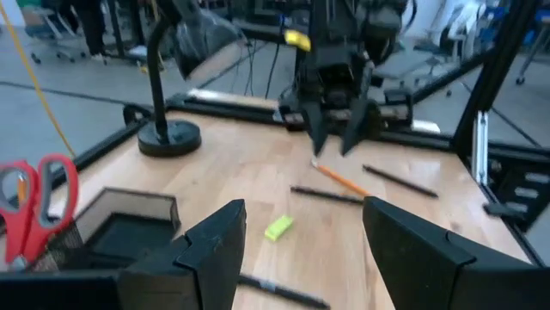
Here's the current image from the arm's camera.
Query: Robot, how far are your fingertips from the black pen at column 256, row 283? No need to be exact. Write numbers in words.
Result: two hundred fifty-six millimetres
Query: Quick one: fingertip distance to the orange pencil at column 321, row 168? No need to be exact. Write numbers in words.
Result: four hundred forty-six millimetres
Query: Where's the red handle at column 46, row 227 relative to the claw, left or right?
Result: left
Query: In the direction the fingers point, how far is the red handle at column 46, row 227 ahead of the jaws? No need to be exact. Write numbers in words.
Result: one hundred twenty-four millimetres
